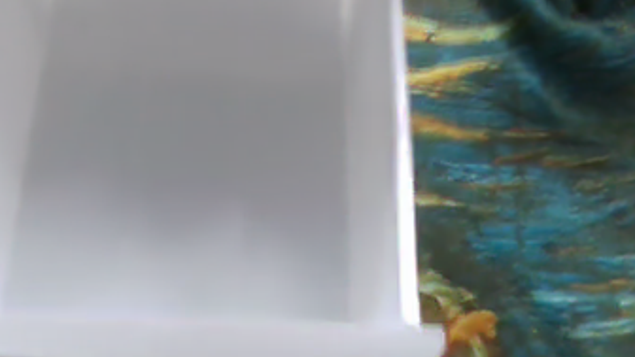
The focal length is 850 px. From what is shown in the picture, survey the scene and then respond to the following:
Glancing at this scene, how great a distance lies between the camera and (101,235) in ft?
1.148

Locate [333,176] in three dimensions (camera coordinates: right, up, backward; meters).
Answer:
(0.007, 0.001, -0.375)

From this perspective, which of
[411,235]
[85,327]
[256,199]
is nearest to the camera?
[85,327]

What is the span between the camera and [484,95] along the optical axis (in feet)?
1.319

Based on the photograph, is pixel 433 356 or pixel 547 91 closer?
pixel 433 356

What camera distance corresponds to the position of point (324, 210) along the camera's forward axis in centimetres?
36.7

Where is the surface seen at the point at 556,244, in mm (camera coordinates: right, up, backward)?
(99, -28, -368)

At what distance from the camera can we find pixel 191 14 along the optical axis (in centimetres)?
40.7

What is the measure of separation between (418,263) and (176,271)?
0.100 metres

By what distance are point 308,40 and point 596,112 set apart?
0.133 metres

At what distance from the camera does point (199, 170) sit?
0.369 meters

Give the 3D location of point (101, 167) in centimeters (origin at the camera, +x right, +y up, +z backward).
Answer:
(-9.4, 0.5, -36.6)

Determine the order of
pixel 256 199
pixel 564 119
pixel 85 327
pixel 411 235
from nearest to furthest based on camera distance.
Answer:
pixel 85 327 → pixel 411 235 → pixel 256 199 → pixel 564 119

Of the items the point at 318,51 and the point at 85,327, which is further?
the point at 318,51

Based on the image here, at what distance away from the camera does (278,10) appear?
41.3 centimetres

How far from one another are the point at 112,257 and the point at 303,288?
3.13 inches

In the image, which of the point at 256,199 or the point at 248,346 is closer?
the point at 248,346

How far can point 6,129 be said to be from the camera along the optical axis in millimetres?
347

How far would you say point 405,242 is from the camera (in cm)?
28.4

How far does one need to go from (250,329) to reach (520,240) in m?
0.156

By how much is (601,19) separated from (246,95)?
0.161 m

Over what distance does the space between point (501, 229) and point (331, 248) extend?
72mm

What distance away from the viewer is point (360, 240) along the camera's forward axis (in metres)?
0.353
